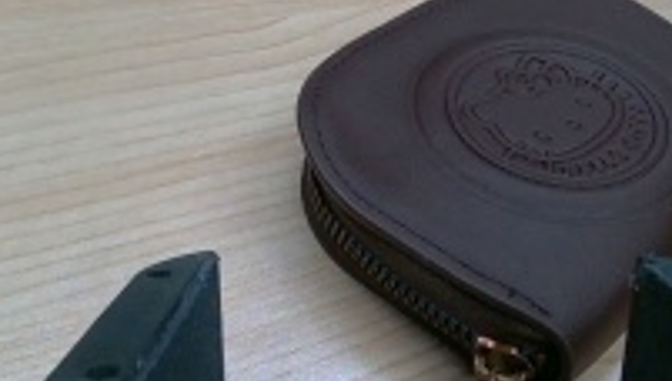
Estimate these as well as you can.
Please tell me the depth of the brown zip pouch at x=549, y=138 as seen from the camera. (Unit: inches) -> ~6.1 inches
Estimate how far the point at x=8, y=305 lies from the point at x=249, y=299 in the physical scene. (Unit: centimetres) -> ~4.8 centimetres
